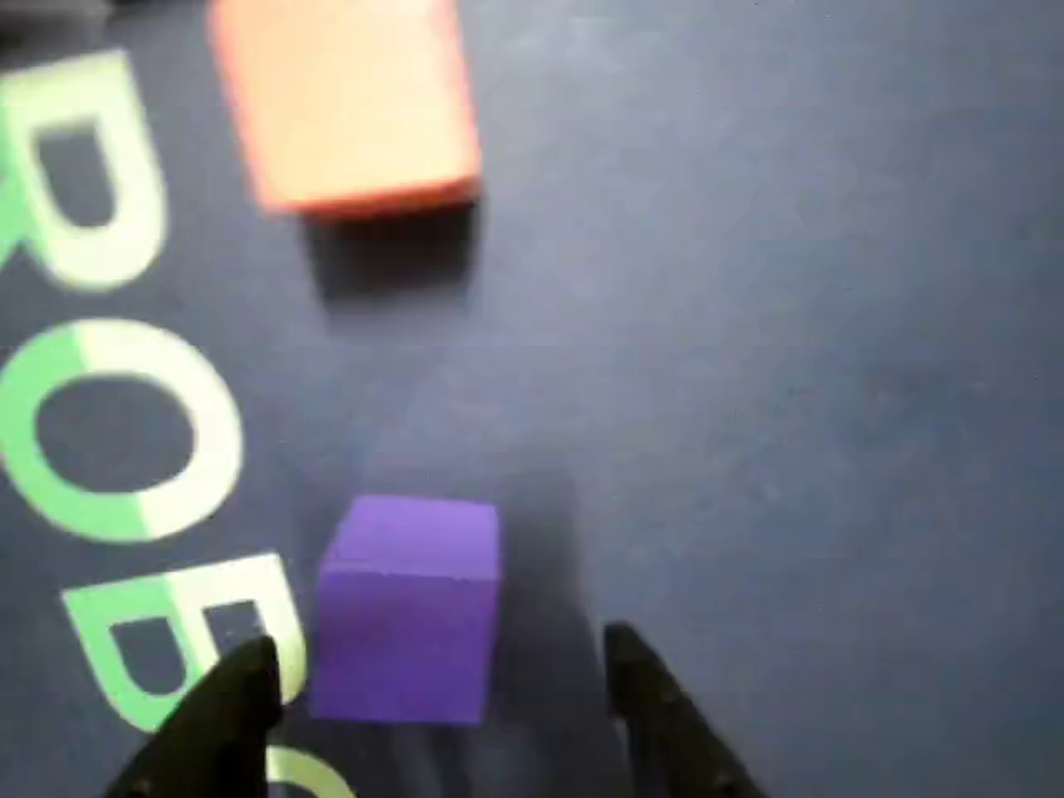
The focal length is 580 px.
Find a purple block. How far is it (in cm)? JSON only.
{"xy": [408, 607], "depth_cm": 8.6}
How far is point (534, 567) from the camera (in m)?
0.114
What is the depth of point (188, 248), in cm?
9.4
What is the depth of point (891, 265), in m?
0.099
